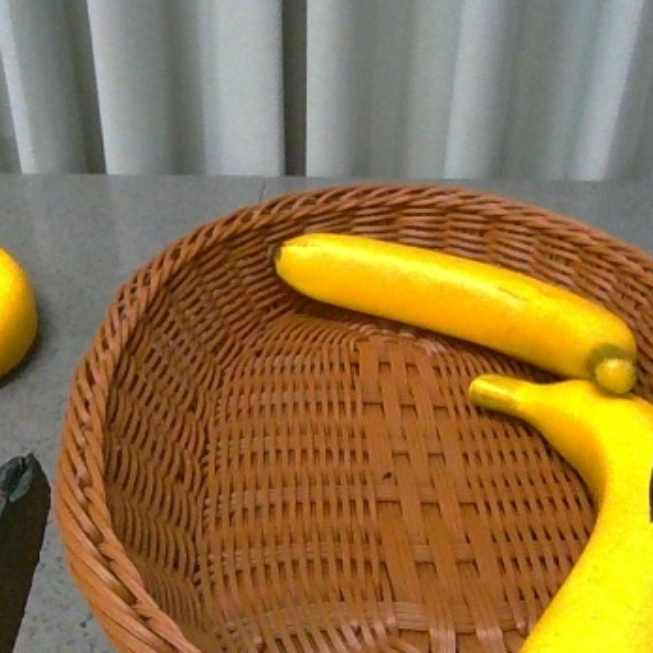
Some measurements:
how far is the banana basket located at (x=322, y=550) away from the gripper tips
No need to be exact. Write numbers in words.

Nineteen centimetres.

